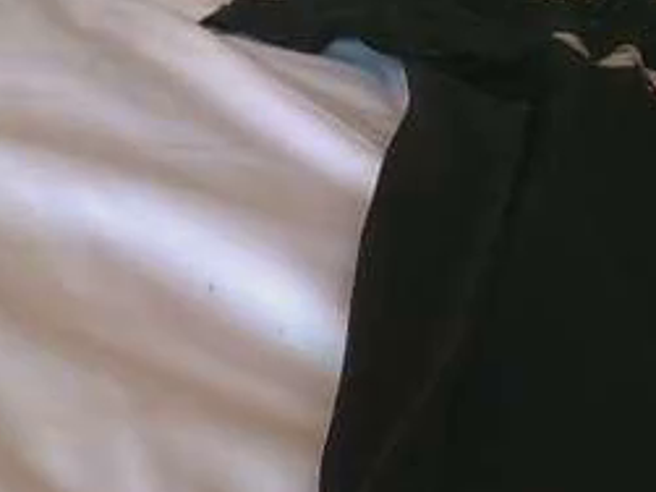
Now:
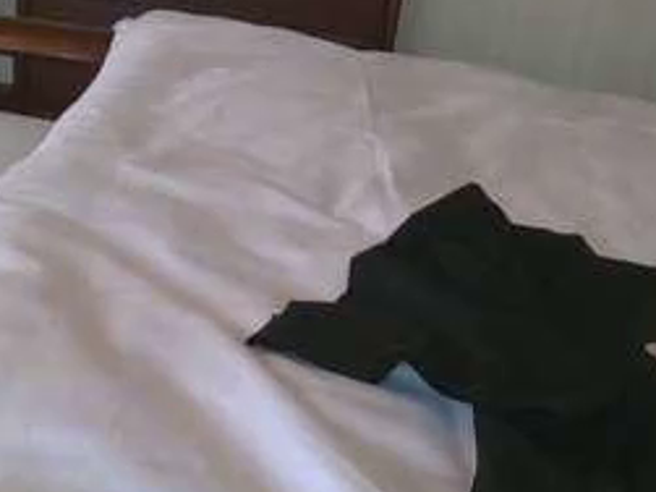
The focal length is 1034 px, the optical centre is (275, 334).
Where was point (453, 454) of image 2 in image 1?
[389, 101]
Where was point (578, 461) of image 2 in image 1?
[499, 93]
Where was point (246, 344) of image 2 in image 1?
[200, 24]
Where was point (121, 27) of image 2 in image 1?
out of view
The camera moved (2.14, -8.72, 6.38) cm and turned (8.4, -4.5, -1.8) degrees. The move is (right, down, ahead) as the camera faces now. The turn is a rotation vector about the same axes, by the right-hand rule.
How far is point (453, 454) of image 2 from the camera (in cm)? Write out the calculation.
Same point in image 1: (389, 101)
Lens distortion: small
Without the rotation = (389, 101) rotated by (-8.4, 4.5, 1.8) degrees = (474, 259)
Disparity in y = 259 - 454 = -195 px
Pixels from centre = 259 - 334 = -75 px
Depth = (focal length · move down - pixels from centre · move ahead) / disparity = (1034 · (-8.72) - (-75) · 6.38) / (-195) = (-9016.48 - (-478.5)) / (-195) = -8537.98 / (-195) = 43.8 cm
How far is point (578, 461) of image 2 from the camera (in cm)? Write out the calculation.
Same point in image 1: (499, 93)
Lens distortion: small
Without the rotation = (499, 93) rotated by (-8.4, 4.5, 1.8) degrees = (585, 254)
Disparity in y = 254 - 461 = -207 px
Pixels from centre = 254 - 334 = -80 px
Depth = (focal length · move down - pixels from centre · move ahead) / disparity = (1034 · (-8.72) - (-80) · 6.38) / (-207) = (-9016.48 - (-510.4)) / (-207) = -8506.08 / (-207) = 41.1 cm
